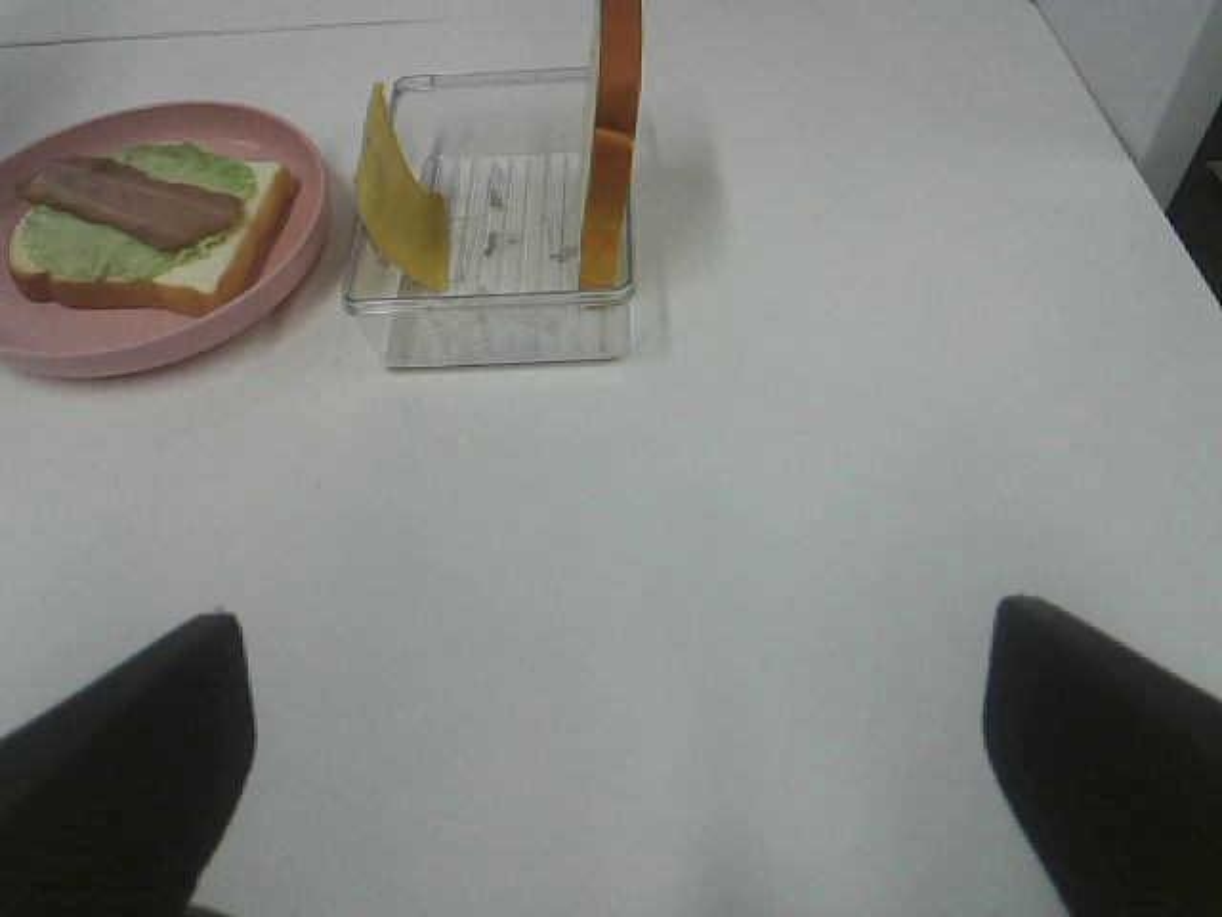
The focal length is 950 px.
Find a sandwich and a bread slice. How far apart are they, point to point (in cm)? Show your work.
Sandwich: pixel (159, 224), depth ≈ 49.6 cm
Bread slice: pixel (201, 285), depth ≈ 47.7 cm
Gap in the image plane ≈ 4.5 cm
Depth gap = 49.6 - 47.7 = 1.9 cm
Straight-line distance = sqrt(gap in the image plane^2 + depth gap^2) = sqrt(4.5^2 + 1.9^2) = 4.9 cm
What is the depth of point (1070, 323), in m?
0.456
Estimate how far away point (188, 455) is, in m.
0.439
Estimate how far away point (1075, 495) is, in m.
0.395
